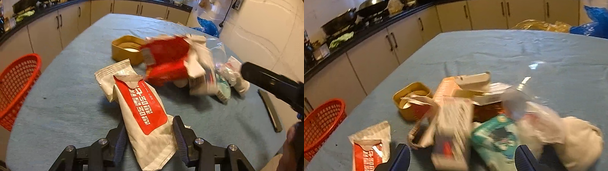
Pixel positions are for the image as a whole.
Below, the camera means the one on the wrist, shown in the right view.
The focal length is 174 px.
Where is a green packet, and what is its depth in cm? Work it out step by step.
Location: (496, 143)
Edge pixels: (482, 161), (519, 142)
Apparent size = √((519 - 482)² + (161 - 142)²) = 42 px
Real size ≈ 4.6 cm
Distance from the camera = focal length × real size / apparent size = 174 × 4.6 / 42 = 19.1 cm
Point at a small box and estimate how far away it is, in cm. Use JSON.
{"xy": [451, 140], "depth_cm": 17.8}
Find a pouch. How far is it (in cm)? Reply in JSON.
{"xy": [369, 154], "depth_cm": 19.1}
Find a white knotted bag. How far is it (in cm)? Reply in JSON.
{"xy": [578, 145], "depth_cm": 15.1}
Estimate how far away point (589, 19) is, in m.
0.94
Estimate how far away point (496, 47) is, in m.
0.48
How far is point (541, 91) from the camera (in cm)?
29.4
